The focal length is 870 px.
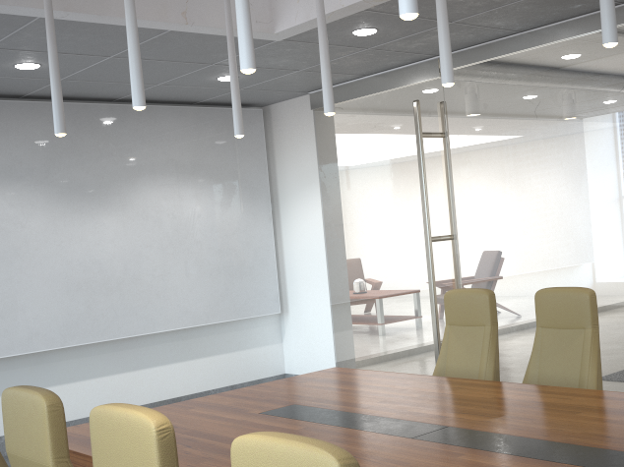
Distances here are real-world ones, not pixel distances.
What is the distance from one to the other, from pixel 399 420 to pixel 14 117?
18.9 feet

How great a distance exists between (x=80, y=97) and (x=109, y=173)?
825 millimetres

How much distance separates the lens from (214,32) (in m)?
6.76

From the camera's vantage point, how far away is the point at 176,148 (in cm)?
978

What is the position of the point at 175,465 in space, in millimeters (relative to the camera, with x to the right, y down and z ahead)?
(-398, 679, 2558)

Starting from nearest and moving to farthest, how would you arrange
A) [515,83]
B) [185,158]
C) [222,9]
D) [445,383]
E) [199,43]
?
[445,383], [222,9], [199,43], [515,83], [185,158]

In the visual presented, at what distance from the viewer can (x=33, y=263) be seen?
869 cm

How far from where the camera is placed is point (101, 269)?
30.0ft

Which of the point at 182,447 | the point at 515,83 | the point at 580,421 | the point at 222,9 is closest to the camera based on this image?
the point at 580,421

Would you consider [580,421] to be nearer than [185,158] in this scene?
Yes

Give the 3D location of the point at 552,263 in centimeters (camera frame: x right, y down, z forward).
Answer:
(212, 27, 761)

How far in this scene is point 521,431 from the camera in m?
3.96

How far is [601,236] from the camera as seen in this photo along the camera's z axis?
7.22 meters

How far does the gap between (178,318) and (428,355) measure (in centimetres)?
280

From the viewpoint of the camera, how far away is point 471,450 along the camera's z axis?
371 centimetres

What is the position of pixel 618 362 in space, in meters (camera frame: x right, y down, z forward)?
(2.56, 1.08, 7.17)

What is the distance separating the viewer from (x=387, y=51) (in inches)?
317

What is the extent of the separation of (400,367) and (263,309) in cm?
200

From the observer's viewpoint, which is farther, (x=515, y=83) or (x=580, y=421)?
(x=515, y=83)

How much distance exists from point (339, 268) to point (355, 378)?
403 centimetres

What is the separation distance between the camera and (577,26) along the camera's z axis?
7242 millimetres

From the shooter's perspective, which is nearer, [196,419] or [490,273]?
[196,419]

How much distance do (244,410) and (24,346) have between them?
4226mm
